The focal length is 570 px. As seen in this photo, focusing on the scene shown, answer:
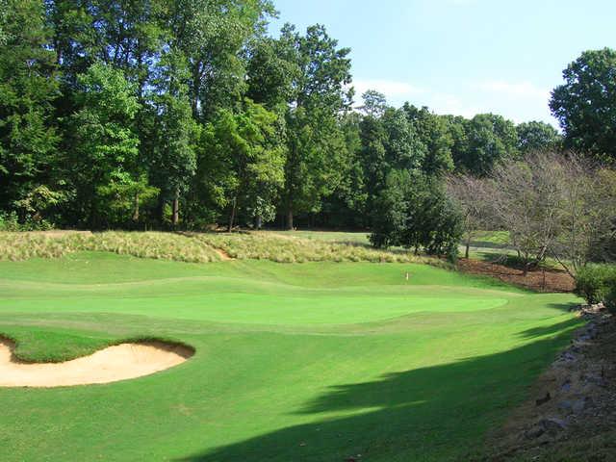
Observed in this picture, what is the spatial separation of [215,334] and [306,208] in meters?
49.6

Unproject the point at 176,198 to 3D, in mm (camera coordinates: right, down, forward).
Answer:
(-10755, -2639, 47062)

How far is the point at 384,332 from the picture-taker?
17.0 meters

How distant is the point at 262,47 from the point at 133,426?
5043 centimetres

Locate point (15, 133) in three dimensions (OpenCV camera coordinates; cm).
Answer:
(-1945, -650, 3828)

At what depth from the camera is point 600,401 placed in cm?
691

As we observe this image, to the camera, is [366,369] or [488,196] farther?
[488,196]

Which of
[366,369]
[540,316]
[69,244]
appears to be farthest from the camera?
[69,244]

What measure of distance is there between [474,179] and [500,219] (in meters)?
16.2

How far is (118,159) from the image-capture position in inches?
1586

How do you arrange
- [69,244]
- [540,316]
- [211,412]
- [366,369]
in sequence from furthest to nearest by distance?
[69,244] > [540,316] > [366,369] > [211,412]

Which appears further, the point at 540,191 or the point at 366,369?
the point at 540,191

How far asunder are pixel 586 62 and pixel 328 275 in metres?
42.9

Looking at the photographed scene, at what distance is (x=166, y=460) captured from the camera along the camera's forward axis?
8203mm

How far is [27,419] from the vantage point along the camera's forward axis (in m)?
10.3

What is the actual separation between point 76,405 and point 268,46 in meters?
50.3

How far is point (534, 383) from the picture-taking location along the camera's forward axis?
9.21m

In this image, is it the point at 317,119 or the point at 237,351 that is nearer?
the point at 237,351

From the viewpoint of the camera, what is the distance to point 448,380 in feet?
35.9

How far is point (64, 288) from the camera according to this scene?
26.1 m

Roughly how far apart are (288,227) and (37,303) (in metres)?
46.7

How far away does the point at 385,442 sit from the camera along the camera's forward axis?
7.65 metres

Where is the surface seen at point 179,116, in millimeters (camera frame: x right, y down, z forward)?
(-9575, -8499, 42844)
